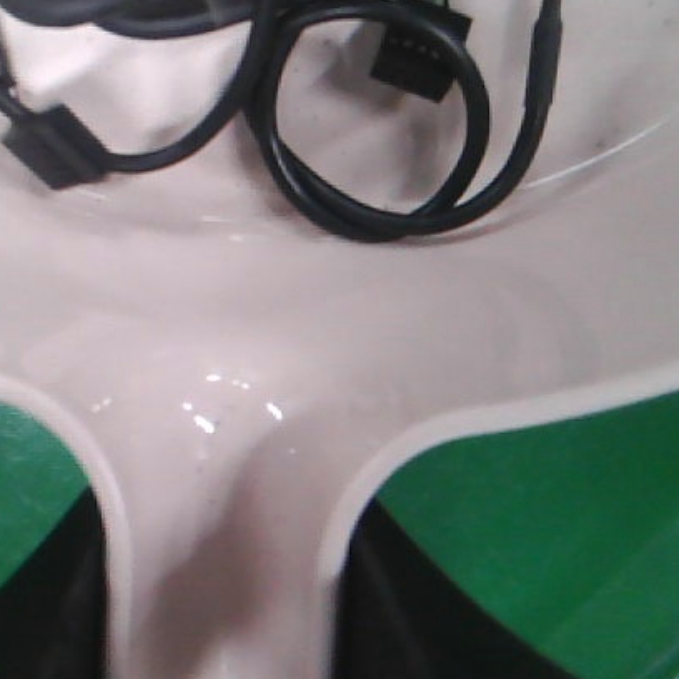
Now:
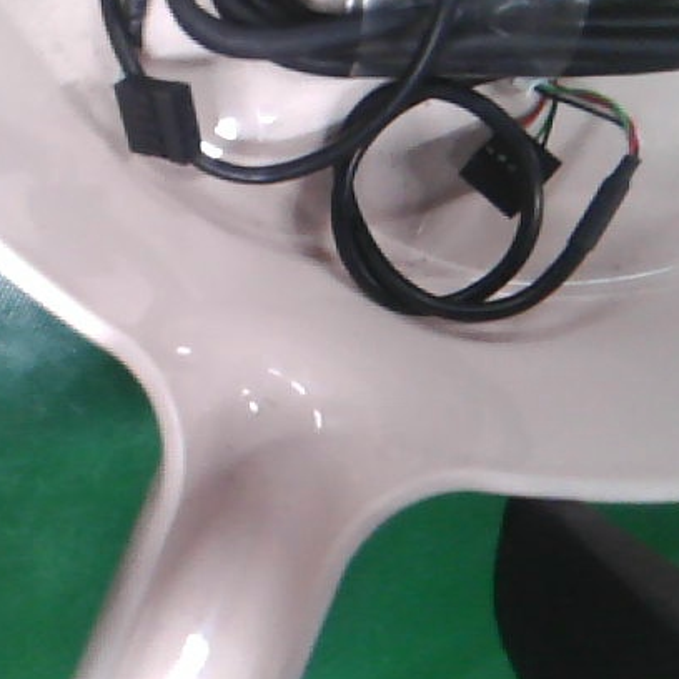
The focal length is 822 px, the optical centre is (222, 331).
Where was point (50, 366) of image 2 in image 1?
hidden
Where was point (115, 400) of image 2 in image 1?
hidden
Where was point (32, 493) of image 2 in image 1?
hidden
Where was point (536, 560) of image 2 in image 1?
on the gripper
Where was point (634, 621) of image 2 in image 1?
on the gripper
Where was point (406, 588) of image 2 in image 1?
[509, 509]
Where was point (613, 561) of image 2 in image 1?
on the gripper
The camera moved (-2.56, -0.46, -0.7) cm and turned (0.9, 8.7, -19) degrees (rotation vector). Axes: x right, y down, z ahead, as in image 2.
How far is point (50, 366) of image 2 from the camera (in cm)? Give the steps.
In image 1: hidden, so can't triangulate
Depth by eye ≈ 19.0 cm
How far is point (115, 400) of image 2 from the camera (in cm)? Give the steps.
In image 1: hidden, so can't triangulate
Depth by eye ≈ 19.1 cm
